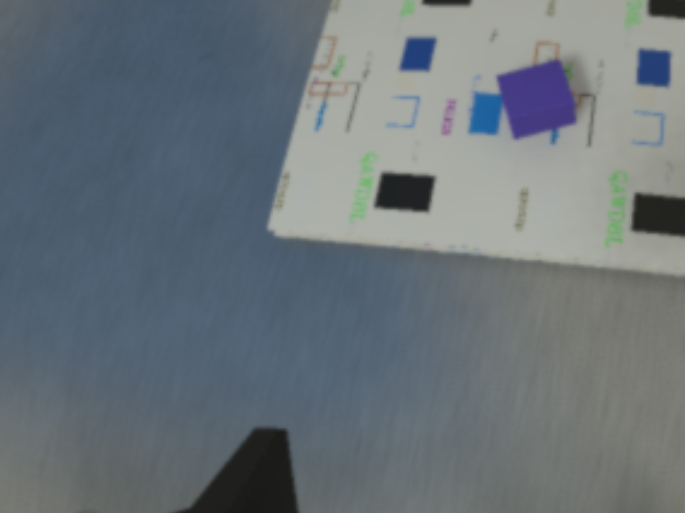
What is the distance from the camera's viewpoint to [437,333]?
339mm

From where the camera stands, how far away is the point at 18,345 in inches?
16.72

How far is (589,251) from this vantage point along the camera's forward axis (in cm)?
31.7

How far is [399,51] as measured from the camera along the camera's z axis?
38.7cm

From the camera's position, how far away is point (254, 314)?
375 millimetres

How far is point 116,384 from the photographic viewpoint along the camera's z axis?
0.390 meters

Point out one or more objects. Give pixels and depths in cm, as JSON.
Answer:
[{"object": "book", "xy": [551, 196], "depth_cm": 33.2}, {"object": "block", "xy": [536, 99], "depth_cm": 32.7}]
